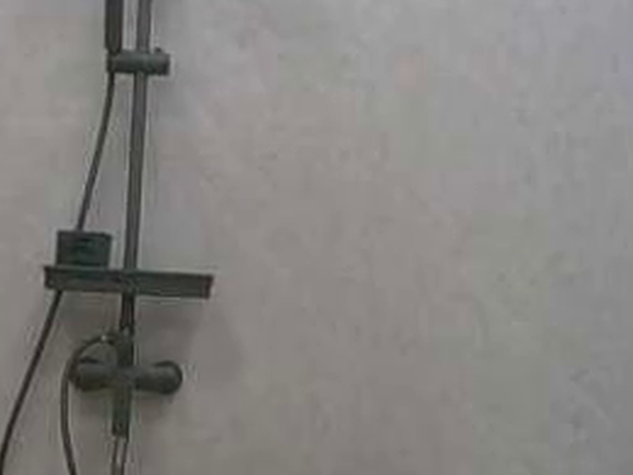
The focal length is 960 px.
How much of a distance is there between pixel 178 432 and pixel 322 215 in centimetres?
45.7

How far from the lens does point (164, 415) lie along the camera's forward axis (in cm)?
166.7

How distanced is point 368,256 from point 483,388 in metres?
0.311

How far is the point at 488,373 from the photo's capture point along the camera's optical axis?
1757 millimetres

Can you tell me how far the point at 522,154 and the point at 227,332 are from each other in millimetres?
597

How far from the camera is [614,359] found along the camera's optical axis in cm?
179.3

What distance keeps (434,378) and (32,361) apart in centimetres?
71.2

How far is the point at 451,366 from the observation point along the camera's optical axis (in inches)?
68.84

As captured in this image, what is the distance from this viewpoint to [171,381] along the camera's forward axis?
164.5 cm

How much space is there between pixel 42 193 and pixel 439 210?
2.272 feet

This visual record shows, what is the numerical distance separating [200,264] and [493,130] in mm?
556

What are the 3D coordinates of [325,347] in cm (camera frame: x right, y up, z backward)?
(1.3, -19.5, -171.6)

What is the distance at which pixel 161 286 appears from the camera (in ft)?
5.132

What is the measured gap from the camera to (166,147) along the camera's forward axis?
5.548 ft

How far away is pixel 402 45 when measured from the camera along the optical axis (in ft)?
5.776

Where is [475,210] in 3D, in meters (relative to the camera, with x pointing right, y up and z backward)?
(0.271, 0.040, -1.767)

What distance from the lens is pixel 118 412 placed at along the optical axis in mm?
1586

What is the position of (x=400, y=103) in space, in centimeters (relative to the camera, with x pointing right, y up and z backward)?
(13.7, 22.5, -175.6)
